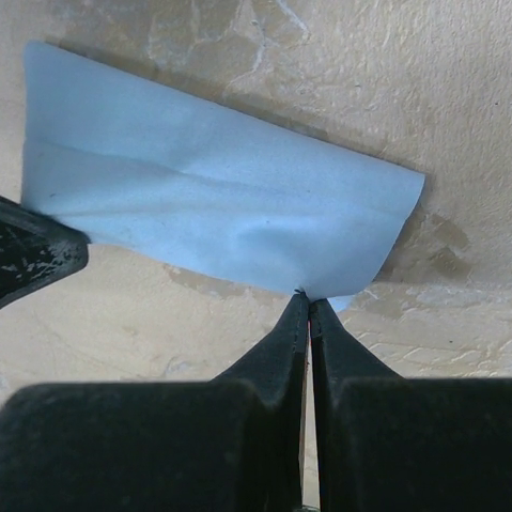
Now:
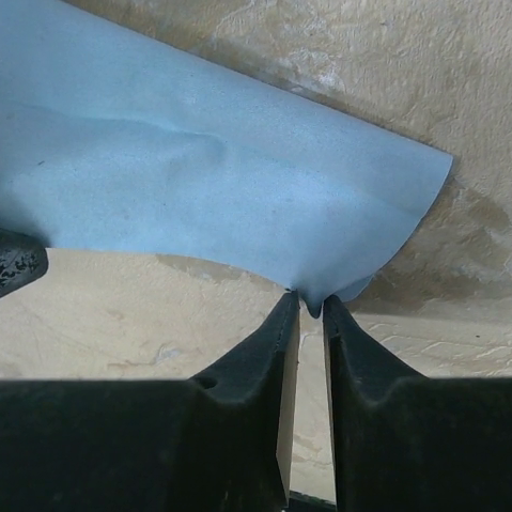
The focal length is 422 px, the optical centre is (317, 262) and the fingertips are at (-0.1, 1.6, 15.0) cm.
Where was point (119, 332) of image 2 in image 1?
[132, 348]
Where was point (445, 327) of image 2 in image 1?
[422, 334]
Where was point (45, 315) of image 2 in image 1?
[64, 333]
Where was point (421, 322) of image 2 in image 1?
[402, 330]
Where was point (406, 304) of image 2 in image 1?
[388, 314]
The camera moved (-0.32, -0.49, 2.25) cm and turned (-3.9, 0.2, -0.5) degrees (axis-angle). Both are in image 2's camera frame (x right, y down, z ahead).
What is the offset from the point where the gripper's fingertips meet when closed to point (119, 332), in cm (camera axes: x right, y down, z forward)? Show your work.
In image 1: (132, 348)
Lens distortion: small
Corrected for the turn = (132, 348) rotated by (3.9, -0.2, 0.5) degrees = (132, 317)
Disparity in y = 317 - 332 = -15 px
Pixels from centre = 317 - 262 = 55 px
Depth = (focal length * move down - pixels from centre * move ahead) / disparity = (422 * (-0.49) - 55 * 2.25) / (-15) = (-206.78 - 123.75) / (-15) = -330.53 / (-15) = 22.0 cm
Right of the camera = (x - centre x) * depth / focal length = (119 - 317) * 22.0 / 422 = -10.3 cm
Down from the camera = (y - centre y) * depth / focal length = (332 - 262) * 22.0 / 422 = 3.6 cm
From the fingertips = (right, down, depth) - fingertips = (-10.3, 3.6, 22.0) - (-0.1, 1.6, 15.0) = (-10.2, 2.0, 7.0) cm
Between the fingers? no
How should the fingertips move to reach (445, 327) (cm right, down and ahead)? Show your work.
In image 1: (422, 334)
Lens distortion: small
Corrected for the turn = (422, 334) rotated by (3.9, -0.2, 0.5) degrees = (419, 306)
Disparity in x = 419 - 445 = -26 px
Pixels from centre = 419 - 317 = 102 px
Depth = (focal length * move right - pixels from centre * move ahead) / disparity = (422 * (-0.32) - 102 * 2.25) / (-26) = (-135.04 - 229.5) / (-26) = -364.54 / (-26) = 14.0 cm
Right of the camera = (x - centre x) * depth / focal length = (445 - 317) * 14.0 / 422 = 4.2 cm
Down from the camera = (y - centre y) * depth / focal length = (327 - 262) * 14.0 / 422 = 2.2 cm
From the fingertips = (right, down, depth) - fingertips = (4.2, 2.2, 14.0) - (-0.1, 1.6, 15.0) = (4.3, 0.6, -1.0) cm
Between the fingers? maybe
